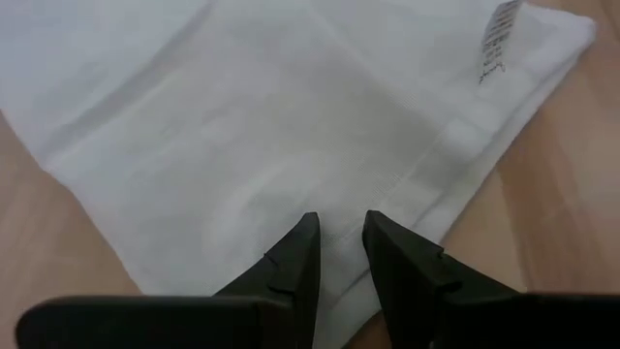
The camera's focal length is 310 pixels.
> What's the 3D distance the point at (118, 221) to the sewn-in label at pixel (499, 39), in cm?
16.8cm
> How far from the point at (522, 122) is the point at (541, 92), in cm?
1.8cm
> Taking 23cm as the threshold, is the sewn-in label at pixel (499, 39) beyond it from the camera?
no
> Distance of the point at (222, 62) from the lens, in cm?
13.3cm
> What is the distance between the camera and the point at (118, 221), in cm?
11.1cm
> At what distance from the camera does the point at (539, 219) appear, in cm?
10.3cm
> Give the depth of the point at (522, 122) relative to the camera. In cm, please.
11.9cm
